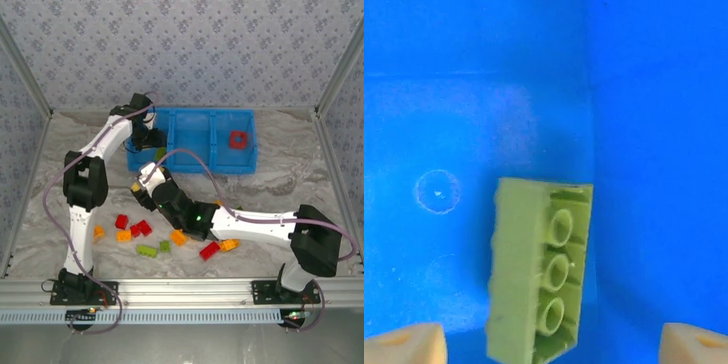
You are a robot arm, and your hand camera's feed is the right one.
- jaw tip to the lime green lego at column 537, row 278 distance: 1.3 inches
